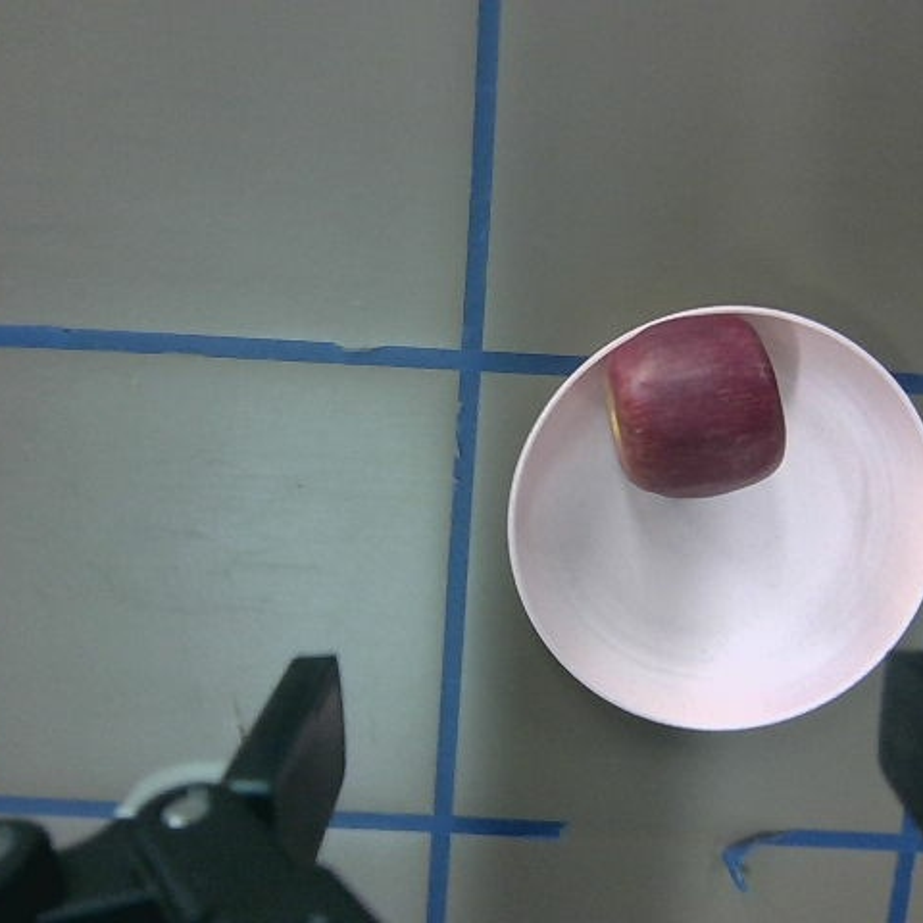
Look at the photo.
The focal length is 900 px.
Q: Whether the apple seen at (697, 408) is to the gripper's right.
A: yes
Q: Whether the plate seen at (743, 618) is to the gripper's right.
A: yes
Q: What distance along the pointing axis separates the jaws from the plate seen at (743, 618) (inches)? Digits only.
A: 10.5
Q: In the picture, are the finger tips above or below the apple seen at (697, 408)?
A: below
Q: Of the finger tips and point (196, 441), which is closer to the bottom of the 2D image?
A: the finger tips
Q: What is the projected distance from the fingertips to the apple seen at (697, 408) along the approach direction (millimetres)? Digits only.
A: 197
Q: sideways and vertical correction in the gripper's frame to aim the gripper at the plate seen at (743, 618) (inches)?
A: right 3.1; down 3.8
